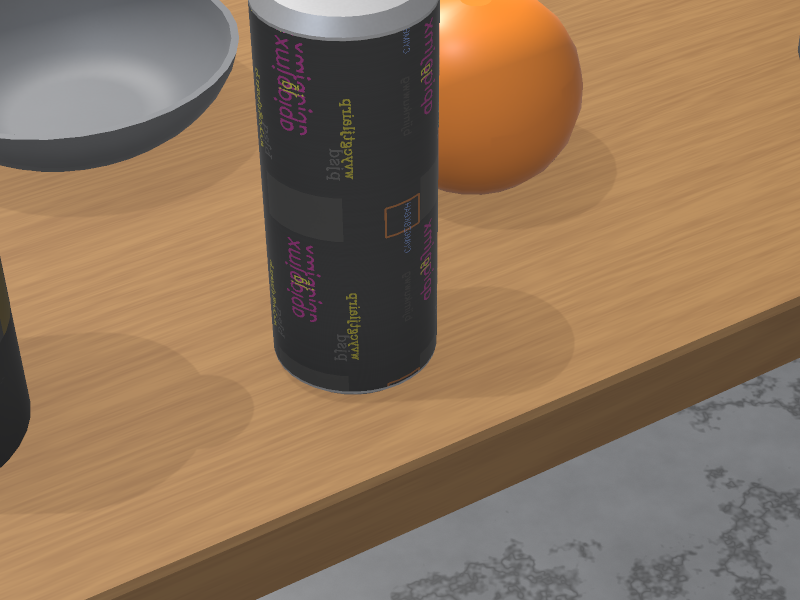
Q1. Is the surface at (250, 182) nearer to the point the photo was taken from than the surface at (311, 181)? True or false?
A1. false

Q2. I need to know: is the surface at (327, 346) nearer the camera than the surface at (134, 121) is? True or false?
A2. true

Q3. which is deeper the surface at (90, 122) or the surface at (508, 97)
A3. surface at (90, 122)

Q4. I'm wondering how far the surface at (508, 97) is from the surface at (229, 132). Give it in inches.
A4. 5.2

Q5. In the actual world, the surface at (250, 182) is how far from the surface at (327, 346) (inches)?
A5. 5.1

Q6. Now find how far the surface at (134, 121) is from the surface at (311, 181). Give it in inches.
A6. 5.4

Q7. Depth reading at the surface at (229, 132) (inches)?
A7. 24.3

